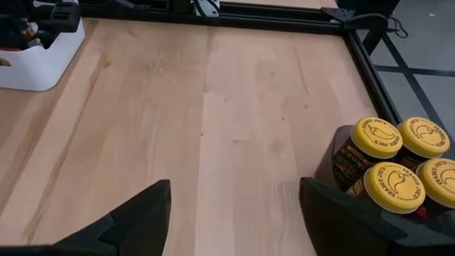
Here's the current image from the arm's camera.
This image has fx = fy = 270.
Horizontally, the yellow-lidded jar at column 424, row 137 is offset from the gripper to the right.
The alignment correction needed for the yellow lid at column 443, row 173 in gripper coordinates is 21 centimeters right and 6 centimeters down.
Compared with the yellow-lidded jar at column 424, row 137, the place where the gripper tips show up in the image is lower.
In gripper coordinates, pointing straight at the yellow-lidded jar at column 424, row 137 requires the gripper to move down.
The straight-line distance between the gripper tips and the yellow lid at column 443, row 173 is 26 centimeters.
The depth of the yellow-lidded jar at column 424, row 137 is 28 centimeters.
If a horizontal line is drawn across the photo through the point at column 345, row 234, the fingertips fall above it.
